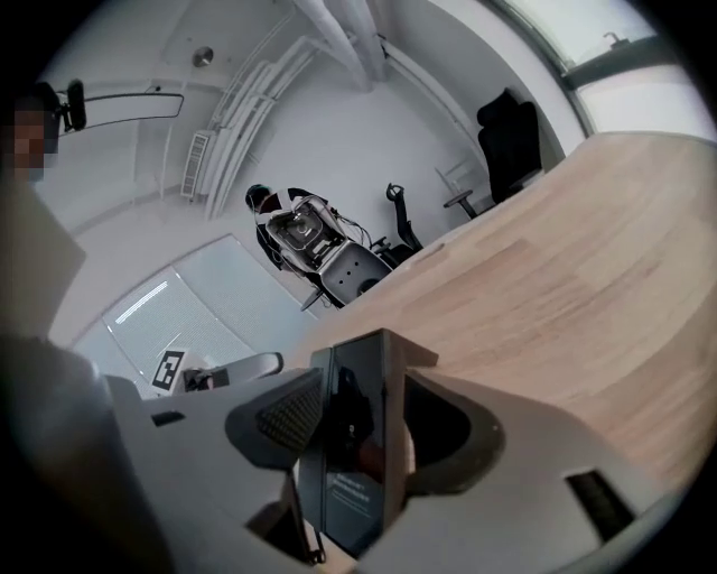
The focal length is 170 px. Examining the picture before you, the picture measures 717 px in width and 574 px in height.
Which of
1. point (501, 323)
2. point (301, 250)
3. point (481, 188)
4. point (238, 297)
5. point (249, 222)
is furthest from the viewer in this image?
point (249, 222)

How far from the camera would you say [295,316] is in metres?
2.62

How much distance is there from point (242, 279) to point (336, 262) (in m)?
2.05

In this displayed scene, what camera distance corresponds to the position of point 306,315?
2783 millimetres

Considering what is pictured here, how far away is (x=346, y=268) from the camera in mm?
940

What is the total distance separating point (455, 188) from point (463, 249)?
67.89 inches

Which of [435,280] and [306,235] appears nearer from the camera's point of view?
[435,280]

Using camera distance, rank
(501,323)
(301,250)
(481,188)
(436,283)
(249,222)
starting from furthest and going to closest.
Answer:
(249,222) > (481,188) > (301,250) > (436,283) > (501,323)

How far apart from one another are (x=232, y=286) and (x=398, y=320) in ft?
8.33

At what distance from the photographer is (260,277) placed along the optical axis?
2.42 meters

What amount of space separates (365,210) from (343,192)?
1.146 feet

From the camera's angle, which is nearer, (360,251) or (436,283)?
(436,283)

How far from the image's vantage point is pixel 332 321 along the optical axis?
619mm

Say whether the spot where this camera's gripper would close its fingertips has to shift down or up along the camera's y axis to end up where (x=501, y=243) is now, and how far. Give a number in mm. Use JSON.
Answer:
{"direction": "up", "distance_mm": 126}

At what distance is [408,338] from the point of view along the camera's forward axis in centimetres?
25.6

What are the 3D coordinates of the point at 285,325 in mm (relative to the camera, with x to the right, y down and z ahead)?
(-1158, 586, 2418)

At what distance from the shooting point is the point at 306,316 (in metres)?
2.77

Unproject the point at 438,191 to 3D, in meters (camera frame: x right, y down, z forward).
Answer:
(0.844, -1.050, 1.621)

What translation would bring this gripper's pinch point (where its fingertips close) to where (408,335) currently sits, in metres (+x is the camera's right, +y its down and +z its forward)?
(0.082, 0.025, 0.153)

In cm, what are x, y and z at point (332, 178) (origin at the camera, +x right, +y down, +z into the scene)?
(-35.1, -129.9, 182.0)

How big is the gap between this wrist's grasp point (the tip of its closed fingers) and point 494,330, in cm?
16.0

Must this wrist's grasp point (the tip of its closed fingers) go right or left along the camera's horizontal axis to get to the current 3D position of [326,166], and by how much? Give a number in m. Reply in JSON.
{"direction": "left", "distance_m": 0.408}

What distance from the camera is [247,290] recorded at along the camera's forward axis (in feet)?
7.15

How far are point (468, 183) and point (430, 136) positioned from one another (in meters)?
0.63

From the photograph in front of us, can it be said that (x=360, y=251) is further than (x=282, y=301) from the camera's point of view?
No

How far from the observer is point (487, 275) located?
0.22m

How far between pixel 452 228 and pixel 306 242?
167.8 centimetres
